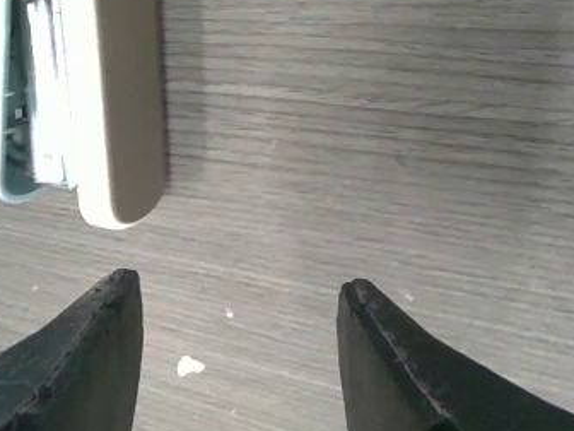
the surface at (571,31) observed depth: 0.157m
camera range to the surface at (550,356): 0.183m
the surface at (147,430) ↔ the surface at (566,96) distance: 0.173m
